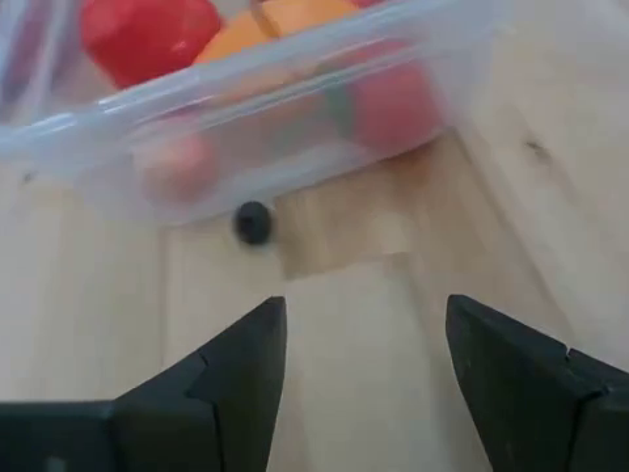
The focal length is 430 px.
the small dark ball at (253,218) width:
1.4 cm
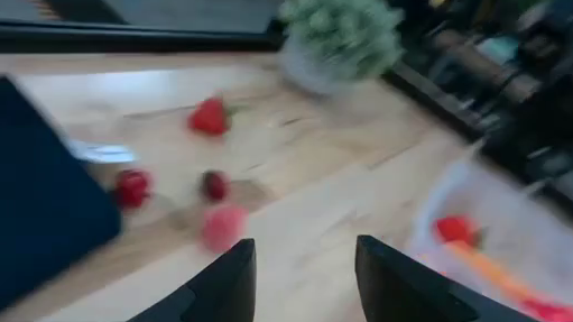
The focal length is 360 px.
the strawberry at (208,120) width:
3.5 cm
